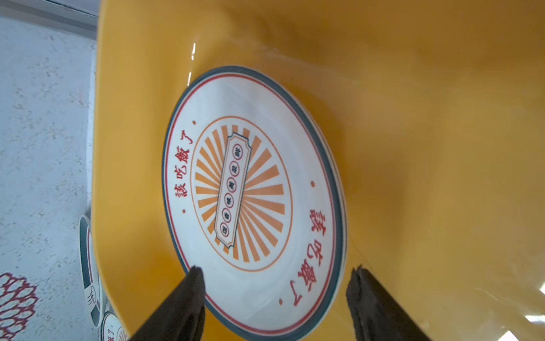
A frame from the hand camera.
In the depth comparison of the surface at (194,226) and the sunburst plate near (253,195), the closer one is the sunburst plate near (253,195).
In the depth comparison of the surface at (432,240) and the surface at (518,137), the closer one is the surface at (518,137).
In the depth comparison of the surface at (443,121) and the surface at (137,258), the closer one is the surface at (443,121).
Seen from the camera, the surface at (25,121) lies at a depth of 356 millimetres.
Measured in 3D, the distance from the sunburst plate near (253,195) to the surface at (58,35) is 430 millimetres.
